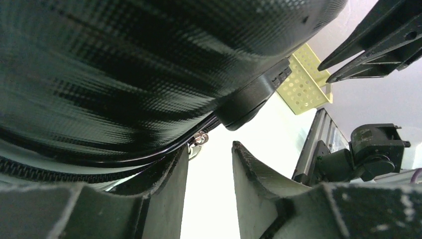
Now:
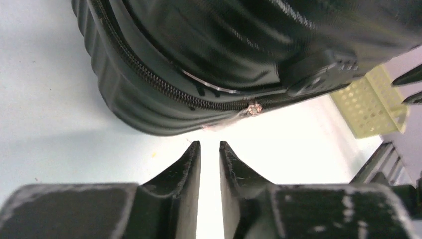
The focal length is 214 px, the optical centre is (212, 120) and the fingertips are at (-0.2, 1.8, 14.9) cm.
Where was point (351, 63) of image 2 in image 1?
[284, 72]
